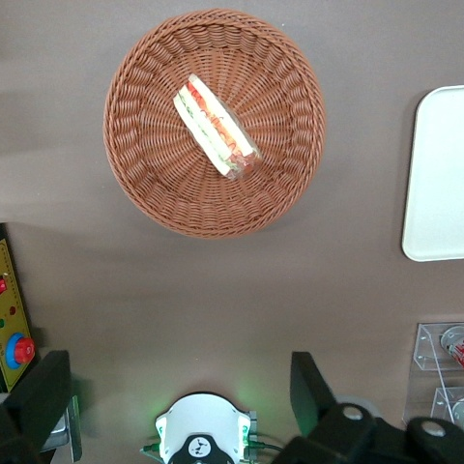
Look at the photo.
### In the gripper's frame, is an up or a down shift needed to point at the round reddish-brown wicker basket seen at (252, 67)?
up

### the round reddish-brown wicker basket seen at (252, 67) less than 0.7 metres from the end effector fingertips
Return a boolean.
true

